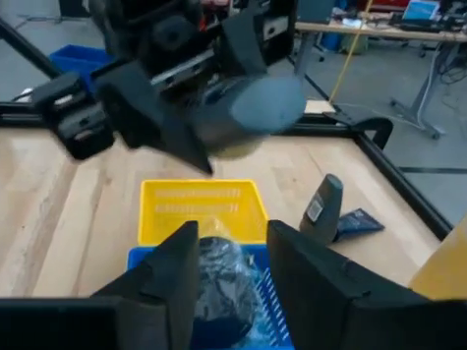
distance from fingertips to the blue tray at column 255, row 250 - 243 mm
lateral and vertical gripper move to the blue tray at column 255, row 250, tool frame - right by 48 mm / down by 135 mm
